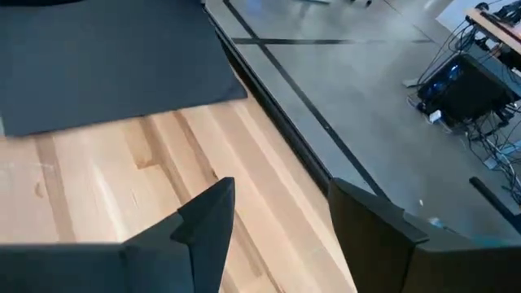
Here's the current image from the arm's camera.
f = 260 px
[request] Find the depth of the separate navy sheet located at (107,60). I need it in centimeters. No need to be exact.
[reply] 41 centimeters from the camera.
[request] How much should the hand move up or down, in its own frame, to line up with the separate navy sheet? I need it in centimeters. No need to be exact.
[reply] 4 centimeters up relative to the gripper axis.
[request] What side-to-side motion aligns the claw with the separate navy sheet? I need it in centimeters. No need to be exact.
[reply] Looks like 25 centimeters left.
